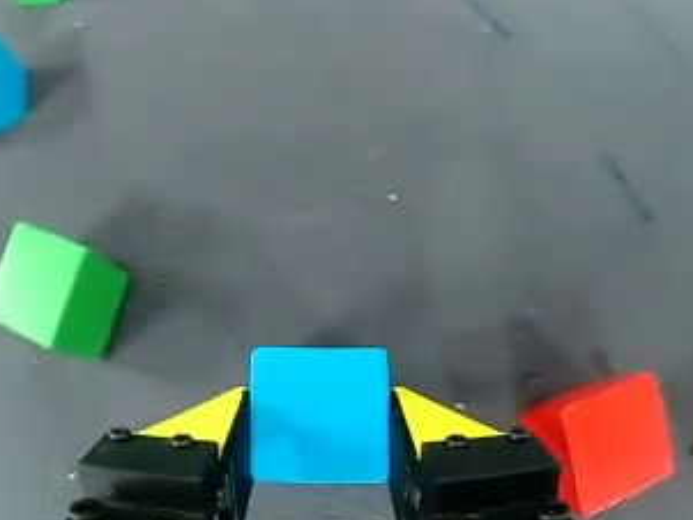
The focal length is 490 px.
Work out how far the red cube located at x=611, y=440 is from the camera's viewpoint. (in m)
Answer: 0.10 metres
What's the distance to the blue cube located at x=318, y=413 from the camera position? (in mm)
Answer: 101 millimetres
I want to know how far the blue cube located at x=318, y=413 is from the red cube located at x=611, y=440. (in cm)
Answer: 7 centimetres
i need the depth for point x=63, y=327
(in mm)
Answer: 115 millimetres
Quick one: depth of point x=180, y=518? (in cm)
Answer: 7 centimetres
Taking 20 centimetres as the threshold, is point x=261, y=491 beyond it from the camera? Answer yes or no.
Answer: No
